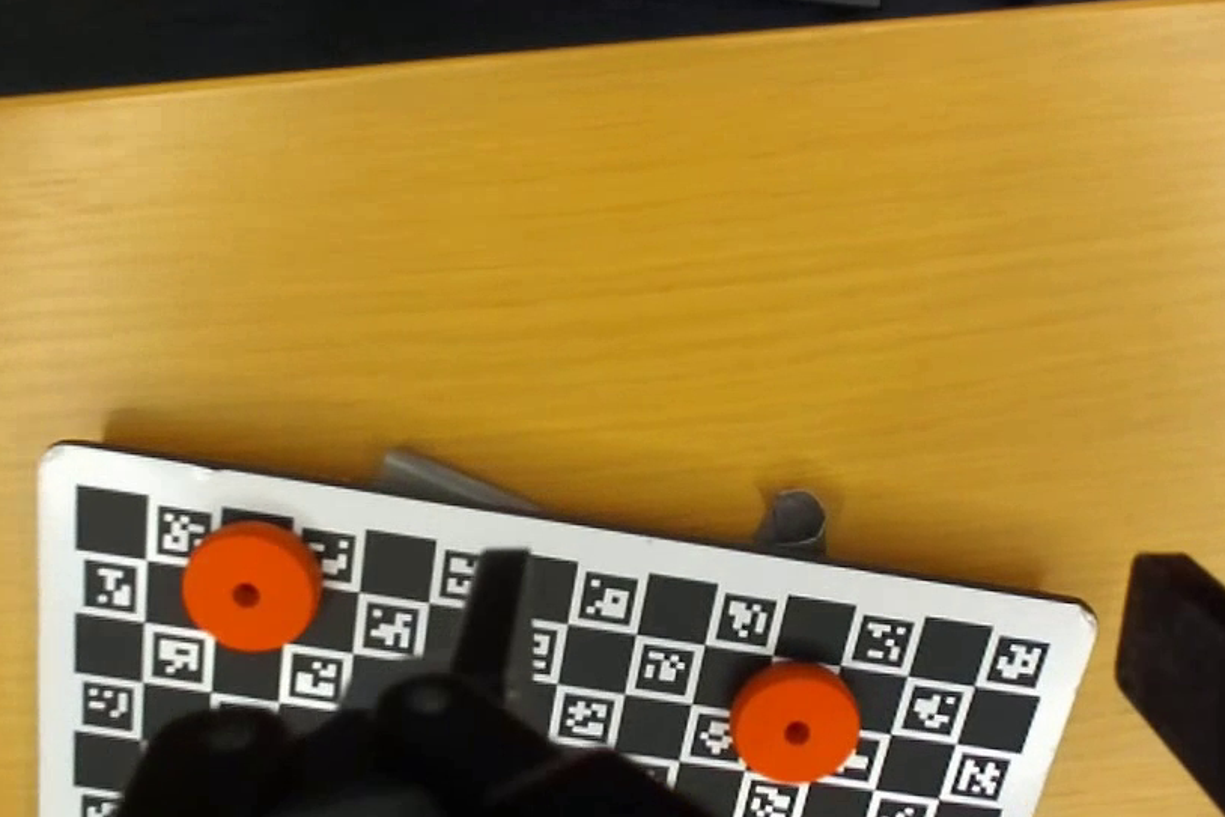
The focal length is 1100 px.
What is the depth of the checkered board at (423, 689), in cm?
32.2
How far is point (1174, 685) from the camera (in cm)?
14.5
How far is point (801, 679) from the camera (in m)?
0.31
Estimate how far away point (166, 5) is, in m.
1.19
